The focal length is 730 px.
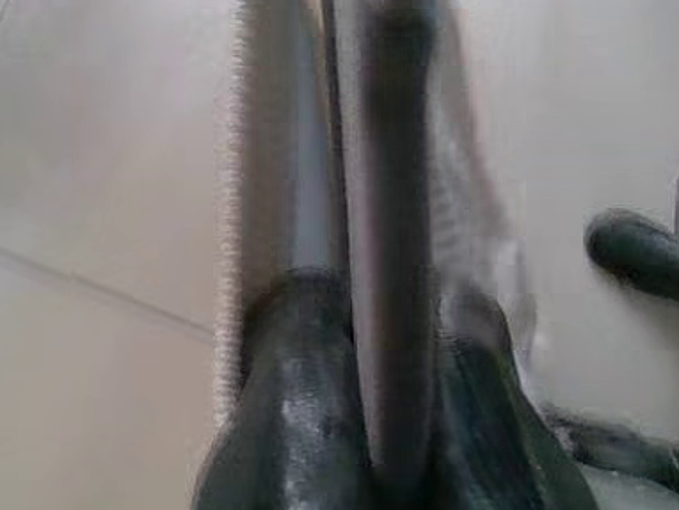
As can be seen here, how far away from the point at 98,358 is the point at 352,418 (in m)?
0.850

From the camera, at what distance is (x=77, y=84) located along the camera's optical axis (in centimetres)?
91.2

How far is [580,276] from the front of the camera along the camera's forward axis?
0.783 metres

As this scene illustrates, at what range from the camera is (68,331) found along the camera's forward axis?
86.4 centimetres

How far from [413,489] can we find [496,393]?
0.038 ft

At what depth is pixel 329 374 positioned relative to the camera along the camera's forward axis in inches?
2.66

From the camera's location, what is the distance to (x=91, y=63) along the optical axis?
2.996ft

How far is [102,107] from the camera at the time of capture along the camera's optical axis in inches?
35.47

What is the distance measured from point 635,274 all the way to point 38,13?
81.0cm

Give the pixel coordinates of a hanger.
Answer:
(381, 105)

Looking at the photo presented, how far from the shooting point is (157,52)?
0.901 metres

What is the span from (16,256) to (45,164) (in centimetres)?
12.3

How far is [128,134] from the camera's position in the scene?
0.890m

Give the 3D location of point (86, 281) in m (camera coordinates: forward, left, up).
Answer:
(0.870, 0.314, -0.034)

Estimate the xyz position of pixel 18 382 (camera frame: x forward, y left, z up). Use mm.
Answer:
(861, 397, -159)
